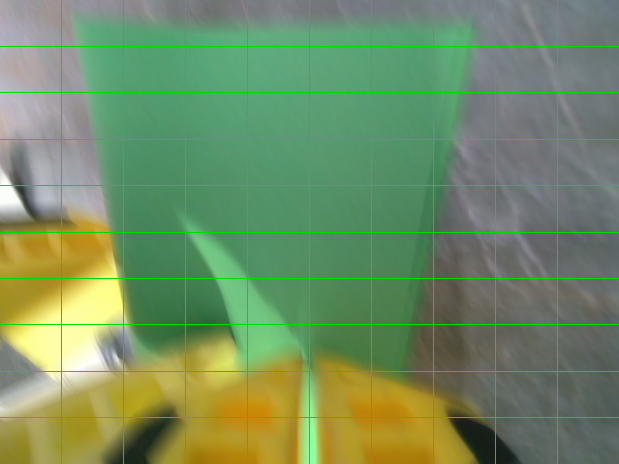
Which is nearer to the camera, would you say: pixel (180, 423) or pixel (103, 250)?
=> pixel (180, 423)
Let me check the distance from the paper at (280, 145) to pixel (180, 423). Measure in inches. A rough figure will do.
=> 2
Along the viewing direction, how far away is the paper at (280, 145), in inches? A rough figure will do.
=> 3
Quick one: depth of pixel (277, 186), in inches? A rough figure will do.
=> 3
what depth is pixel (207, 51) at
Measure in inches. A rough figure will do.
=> 3
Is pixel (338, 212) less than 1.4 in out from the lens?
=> no
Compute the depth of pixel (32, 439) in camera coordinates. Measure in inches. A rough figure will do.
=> 3
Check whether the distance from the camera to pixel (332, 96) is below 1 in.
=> no
